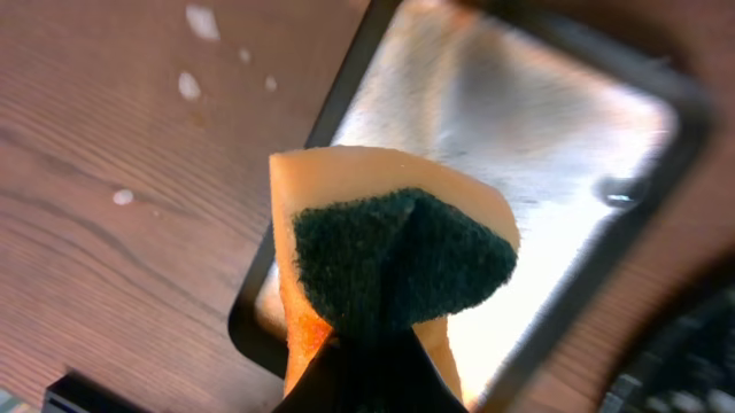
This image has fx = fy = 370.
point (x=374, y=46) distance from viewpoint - 0.235 m
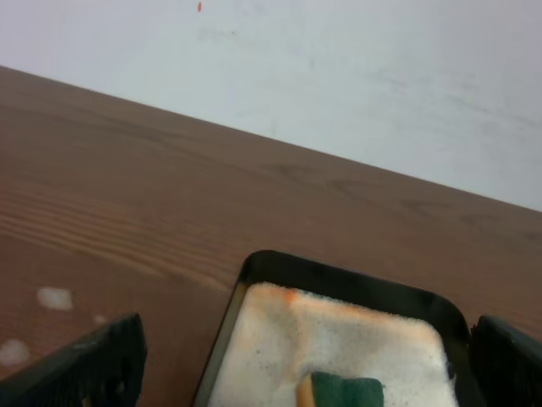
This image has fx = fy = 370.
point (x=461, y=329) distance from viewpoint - 0.289 m
